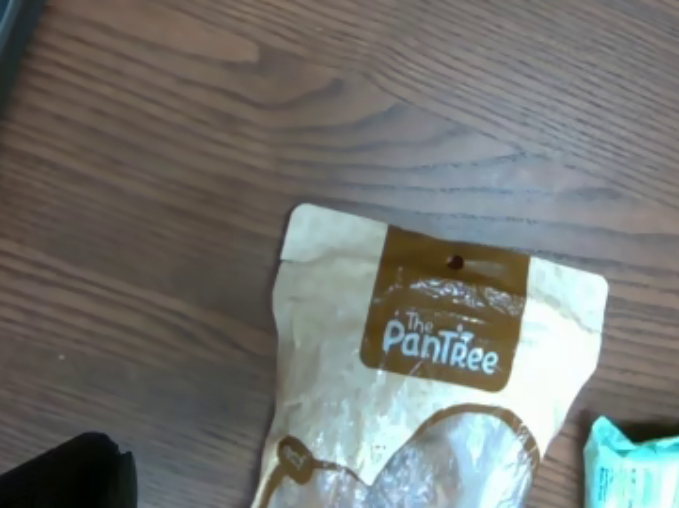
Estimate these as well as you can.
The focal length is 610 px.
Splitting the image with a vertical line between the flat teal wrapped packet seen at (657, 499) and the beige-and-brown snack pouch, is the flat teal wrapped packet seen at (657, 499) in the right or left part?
right

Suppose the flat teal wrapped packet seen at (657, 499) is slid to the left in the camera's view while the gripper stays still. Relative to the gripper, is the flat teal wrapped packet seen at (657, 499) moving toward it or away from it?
toward it

